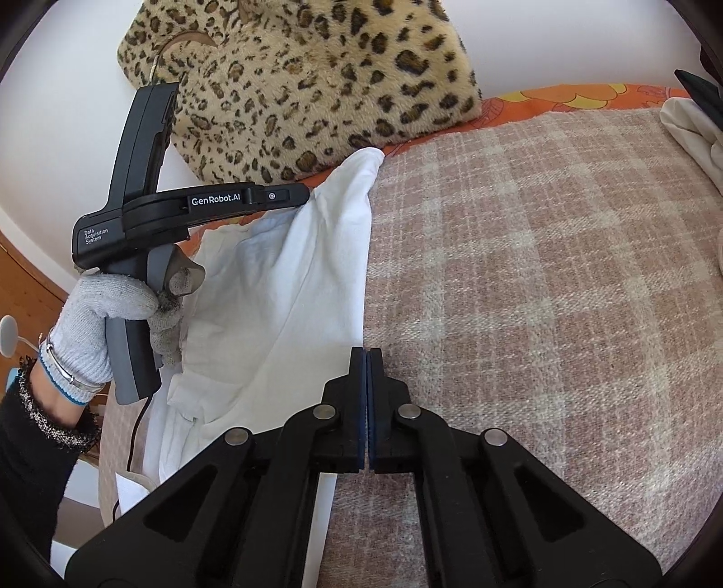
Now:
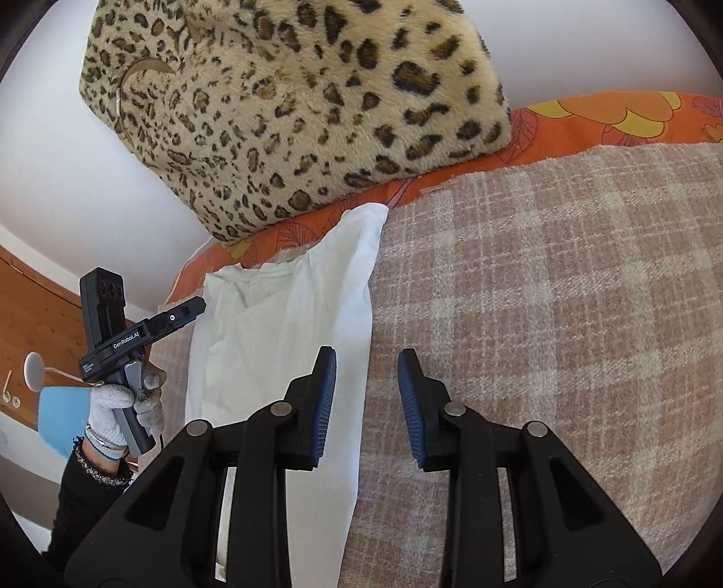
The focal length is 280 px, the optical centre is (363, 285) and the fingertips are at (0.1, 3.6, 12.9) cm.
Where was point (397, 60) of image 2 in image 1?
[400, 48]
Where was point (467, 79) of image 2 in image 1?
[448, 64]
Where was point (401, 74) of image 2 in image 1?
[402, 59]
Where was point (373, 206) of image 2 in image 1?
[371, 149]
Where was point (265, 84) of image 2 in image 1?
[294, 62]
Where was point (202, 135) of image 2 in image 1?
[229, 101]
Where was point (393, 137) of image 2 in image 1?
[391, 105]
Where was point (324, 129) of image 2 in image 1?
[337, 99]
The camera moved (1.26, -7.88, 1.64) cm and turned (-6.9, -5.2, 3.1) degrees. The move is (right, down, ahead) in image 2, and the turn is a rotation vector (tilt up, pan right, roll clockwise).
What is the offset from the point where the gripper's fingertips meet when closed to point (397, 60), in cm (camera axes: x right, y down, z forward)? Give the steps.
Same point in image 1: (400, 48)
Lens distortion: too large to triangulate
Depth: about 11.4 cm
Right of the camera: about 1.8 cm
Down from the camera: about -12.1 cm
From the fingertips = (right, down, depth) - fingertips = (1.8, -12.1, 11.4) - (0.1, 3.6, 12.9) = (1.7, -15.7, -1.5) cm
Between the fingers? no
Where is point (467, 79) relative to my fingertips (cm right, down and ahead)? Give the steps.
Same point in image 1: (448, 64)
Lens distortion: too large to triangulate
Depth: about 11.4 cm
Right of the camera: about 5.6 cm
Down from the camera: about -11.2 cm
From the fingertips = (right, down, depth) - fingertips = (5.6, -11.2, 11.4) - (0.1, 3.6, 12.9) = (5.5, -14.8, -1.5) cm
Between the fingers? no
